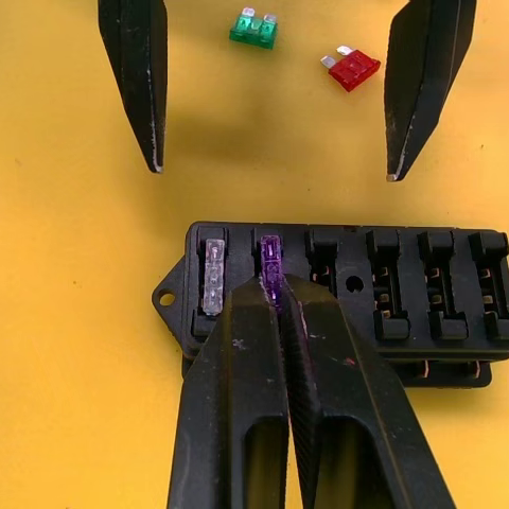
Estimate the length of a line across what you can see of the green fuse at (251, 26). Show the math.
Physical size ≈ 1.7 cm
Endpoints: (235, 22), (275, 32)
Apparent size = √((275 − 235)² + (32 − 22)²) = 41 px
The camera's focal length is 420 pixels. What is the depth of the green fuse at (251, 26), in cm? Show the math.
Distance from the camera = focal length × physical size ÷ apparent size = 420 × 1.7 ÷ 41 = 17.4 cm
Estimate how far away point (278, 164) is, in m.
0.151
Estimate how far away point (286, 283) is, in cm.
9.8
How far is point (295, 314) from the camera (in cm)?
7.7
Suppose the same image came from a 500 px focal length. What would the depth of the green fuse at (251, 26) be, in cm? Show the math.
Distance from the camera = focal length × physical size ÷ apparent size = 500 × 1.7 ÷ 41 = 20.7 cm
